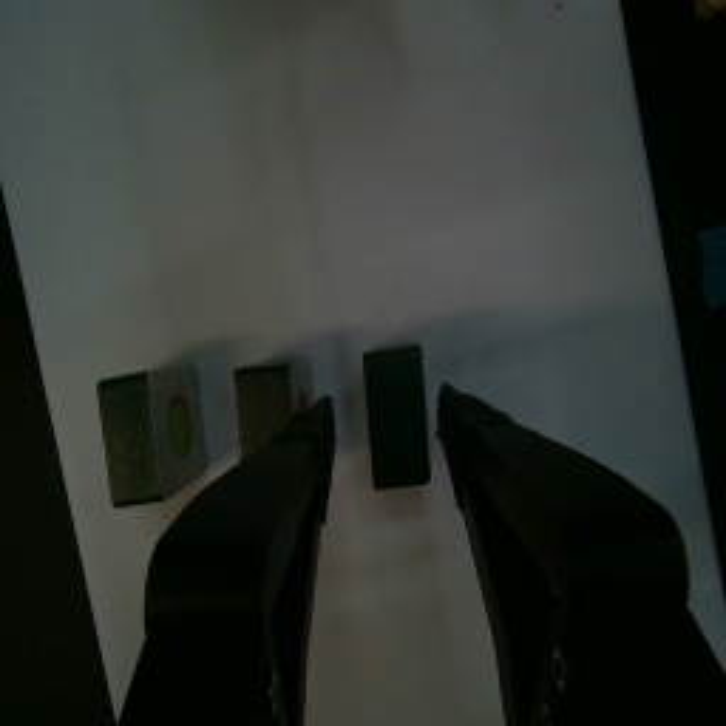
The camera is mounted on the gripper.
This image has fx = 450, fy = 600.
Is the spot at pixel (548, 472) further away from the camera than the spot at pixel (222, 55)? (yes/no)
no
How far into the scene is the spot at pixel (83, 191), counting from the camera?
approx. 19.6 centimeters
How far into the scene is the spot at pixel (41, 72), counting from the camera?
approx. 19.6 centimeters
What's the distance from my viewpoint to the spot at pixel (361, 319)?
approx. 18.7 centimeters
